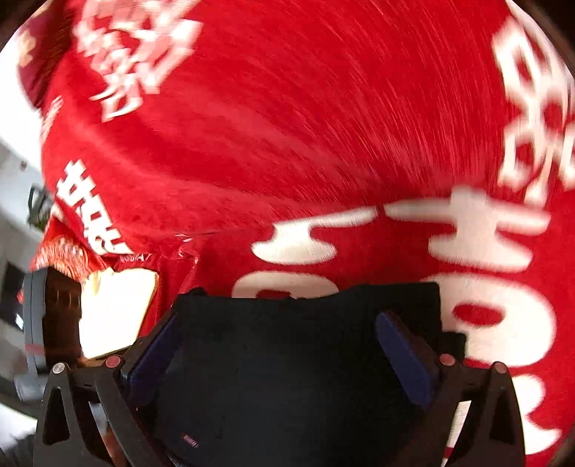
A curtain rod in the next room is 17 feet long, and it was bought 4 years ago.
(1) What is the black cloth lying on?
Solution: The black cloth is lying on a red and white patterned blanket.
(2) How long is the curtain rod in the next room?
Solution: 17 feet
(3) What distance separates the red blanket at [303, 124] from the camera? (in centimeters) A rough figure will do. Format: JSON
Solution: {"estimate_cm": 15}
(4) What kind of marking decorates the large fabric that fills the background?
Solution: White snowflake-like shapes
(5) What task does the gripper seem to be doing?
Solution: Handling or folding a garment
(6) If I'm looking through this camera, how far away is point [199, 168]? (in centimeters) A rough figure will do. Format: JSON
Solution: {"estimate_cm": 22}
(7) Compare the depth of point [114, 214] and point [136, 130]. Which is farther? Format: JSON
Solution: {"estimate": "point [114, 214]"}
(8) the depth at point [213, 185]? (in centimeters) A rough figure will do. Format: JSON
Solution: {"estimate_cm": 23}
